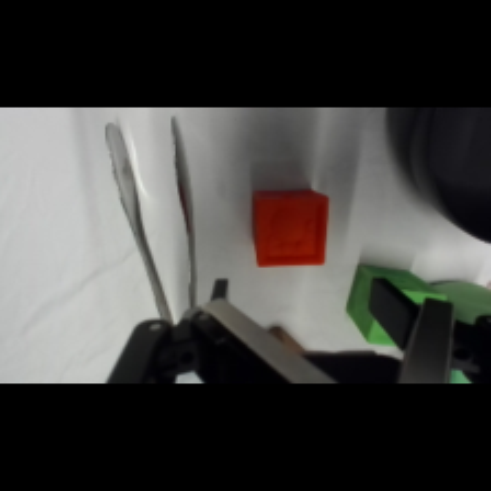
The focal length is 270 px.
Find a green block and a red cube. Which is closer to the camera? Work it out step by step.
Green block: pixel (362, 303), depth ≈ 25.6 cm
Red cube: pixel (290, 229), depth ≈ 21.0 cm
Comparison: 21.0 < 25.6
Closer: red cube
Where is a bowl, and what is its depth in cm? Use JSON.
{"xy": [443, 158], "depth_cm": 24.2}
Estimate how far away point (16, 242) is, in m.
0.257
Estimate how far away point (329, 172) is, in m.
0.245
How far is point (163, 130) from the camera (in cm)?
23.1
